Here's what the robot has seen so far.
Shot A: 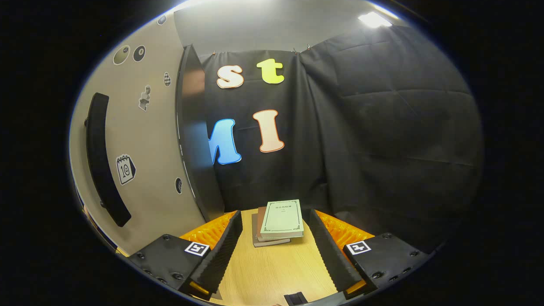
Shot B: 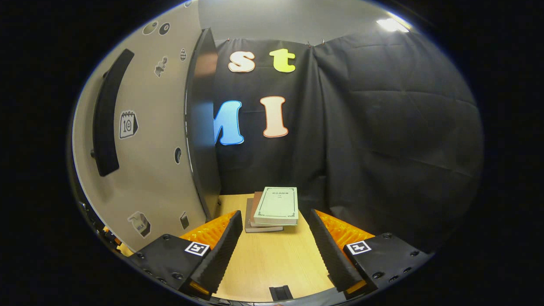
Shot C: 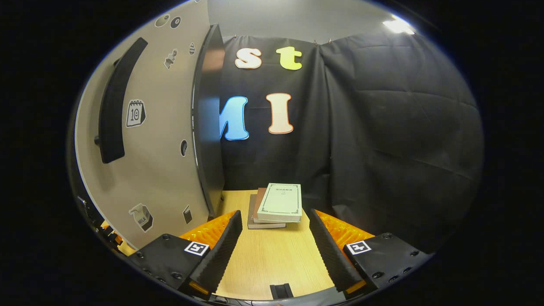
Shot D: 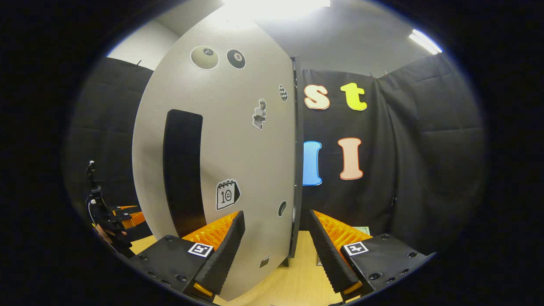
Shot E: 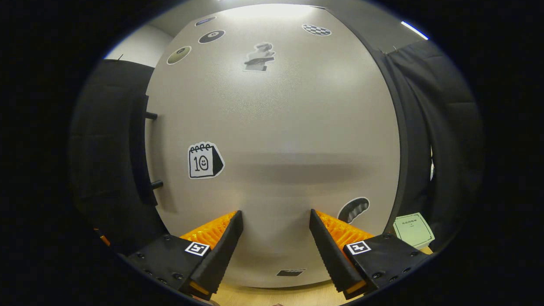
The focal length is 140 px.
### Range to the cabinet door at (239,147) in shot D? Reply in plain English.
The distance from the camera to the cabinet door at (239,147) in shot D is 0.184 metres.

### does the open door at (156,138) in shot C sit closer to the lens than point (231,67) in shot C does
Yes.

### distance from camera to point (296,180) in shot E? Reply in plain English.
In camera coordinates, point (296,180) in shot E has a depth of 0.148 metres.

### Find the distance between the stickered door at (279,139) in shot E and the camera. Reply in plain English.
The range from the camera to the stickered door at (279,139) in shot E is 0.148 metres.

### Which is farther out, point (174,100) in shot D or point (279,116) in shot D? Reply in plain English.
Of point (174,100) in shot D and point (279,116) in shot D, the camera is farther from point (279,116) in shot D.

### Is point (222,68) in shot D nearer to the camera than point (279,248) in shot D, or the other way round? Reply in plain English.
When point (279,248) in shot D and point (222,68) in shot D are compared by distance to the camera, the closer is point (222,68) in shot D.

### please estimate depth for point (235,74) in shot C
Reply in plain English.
Point (235,74) in shot C sits 0.747 metres from the camera.

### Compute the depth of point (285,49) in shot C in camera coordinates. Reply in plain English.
The camera depth at point (285,49) in shot C is 0.778 metres.

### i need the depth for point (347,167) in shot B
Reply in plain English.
Point (347,167) in shot B appears at a camera distance of 0.669 metres.

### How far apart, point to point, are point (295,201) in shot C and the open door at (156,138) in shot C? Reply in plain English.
The vector from point (295,201) in shot C to the open door at (156,138) in shot C has a length of 0.509 metres.

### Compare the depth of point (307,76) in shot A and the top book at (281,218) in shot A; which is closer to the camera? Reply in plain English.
Point (307,76) in shot A and the top book at (281,218) in shot A differ in depth, and the closer of them is the top book at (281,218) in shot A.

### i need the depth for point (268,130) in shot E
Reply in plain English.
The camera sees point (268,130) in shot E at a depth of 0.149 metres.

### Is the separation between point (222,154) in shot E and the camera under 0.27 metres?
Yes.

